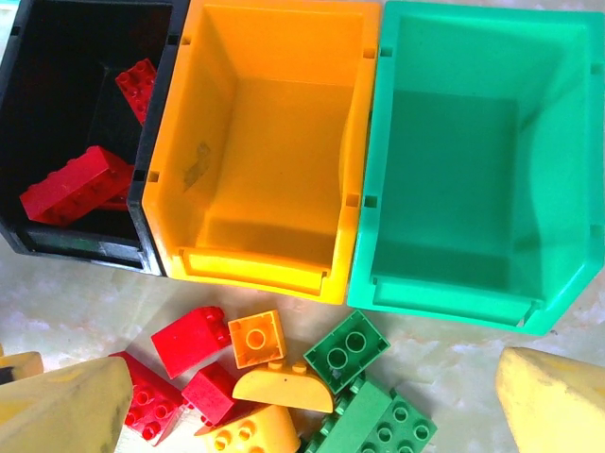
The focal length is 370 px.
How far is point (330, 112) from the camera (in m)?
0.29
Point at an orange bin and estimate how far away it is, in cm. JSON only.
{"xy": [252, 193], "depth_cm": 28.3}
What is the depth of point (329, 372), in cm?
23.9
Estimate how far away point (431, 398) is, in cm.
24.8
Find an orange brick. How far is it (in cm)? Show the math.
Location: (257, 335)
Edges: (232, 345), (282, 332)
Apparent span = sqrt((282 - 232)**2 + (345 - 332)**2) = 52 px
True span ~ 3.4 cm
Distance from the camera = focal length * true span / apparent span = 370 * 3.4 / 52 = 24.2 cm
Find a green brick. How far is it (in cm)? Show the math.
Location: (355, 343)
Edges: (319, 375), (374, 327)
Apparent span = sqrt((374 - 319)**2 + (375 - 327)**2) = 73 px
True span ~ 4.7 cm
Distance from the camera = focal length * true span / apparent span = 370 * 4.7 / 73 = 23.8 cm
